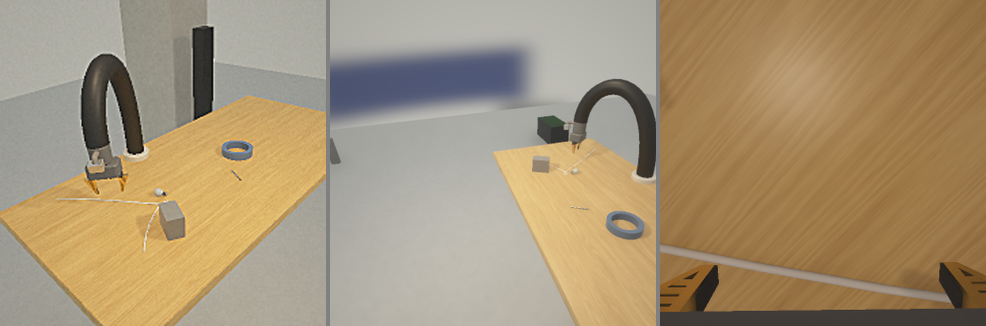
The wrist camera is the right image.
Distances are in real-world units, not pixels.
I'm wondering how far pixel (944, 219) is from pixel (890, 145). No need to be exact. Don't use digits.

Thirty-seven millimetres

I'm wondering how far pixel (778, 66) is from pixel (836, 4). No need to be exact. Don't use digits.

Thirty-one millimetres

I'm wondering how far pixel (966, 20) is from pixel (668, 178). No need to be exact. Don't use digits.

One hundred thirty-one millimetres

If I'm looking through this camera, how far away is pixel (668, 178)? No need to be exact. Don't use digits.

One hundred fifty-five millimetres

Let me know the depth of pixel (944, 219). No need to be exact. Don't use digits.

One hundred forty-six millimetres

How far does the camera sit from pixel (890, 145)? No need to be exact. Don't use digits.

One hundred forty-four millimetres

